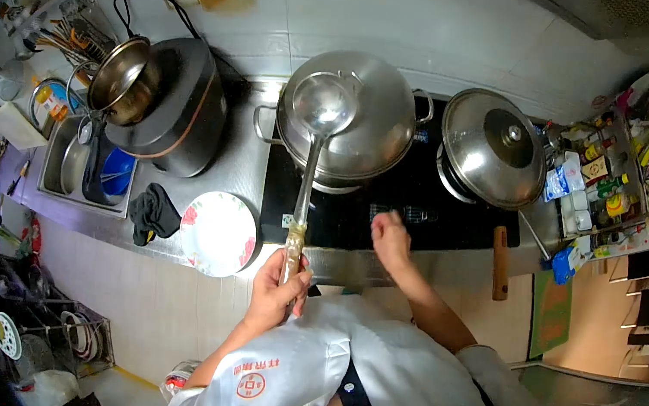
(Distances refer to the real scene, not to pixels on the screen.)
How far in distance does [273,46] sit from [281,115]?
272mm

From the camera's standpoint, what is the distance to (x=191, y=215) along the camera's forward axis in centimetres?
61.7

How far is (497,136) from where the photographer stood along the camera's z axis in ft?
1.61

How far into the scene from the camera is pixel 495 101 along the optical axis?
21.06 inches

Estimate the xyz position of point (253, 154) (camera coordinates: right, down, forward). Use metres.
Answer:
(-0.191, -0.126, 0.685)

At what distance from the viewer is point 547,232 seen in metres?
0.68

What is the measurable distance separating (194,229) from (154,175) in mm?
221

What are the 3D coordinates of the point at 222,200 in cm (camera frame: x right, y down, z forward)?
(-25.1, -0.1, 62.2)

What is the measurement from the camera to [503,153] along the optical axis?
0.48 m

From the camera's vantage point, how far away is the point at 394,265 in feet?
1.58

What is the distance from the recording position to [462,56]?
0.58 metres

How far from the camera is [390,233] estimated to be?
51.0 cm

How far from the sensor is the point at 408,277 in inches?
18.30

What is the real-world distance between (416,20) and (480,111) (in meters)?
0.31

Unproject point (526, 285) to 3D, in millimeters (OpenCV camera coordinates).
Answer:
(1209, 554, 1232)
